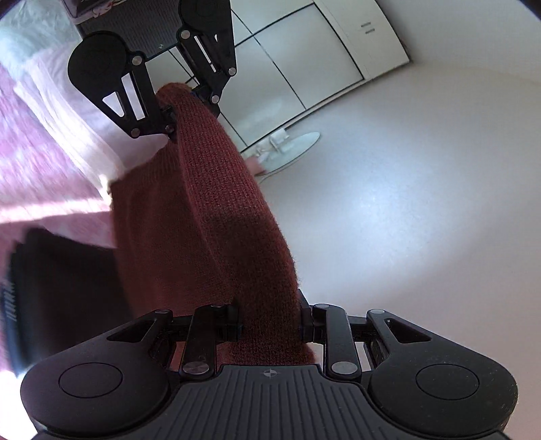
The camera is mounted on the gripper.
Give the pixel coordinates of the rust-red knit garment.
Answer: (216, 210)
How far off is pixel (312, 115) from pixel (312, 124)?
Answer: About 0.168 meters.
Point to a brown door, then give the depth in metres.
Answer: No brown door visible.
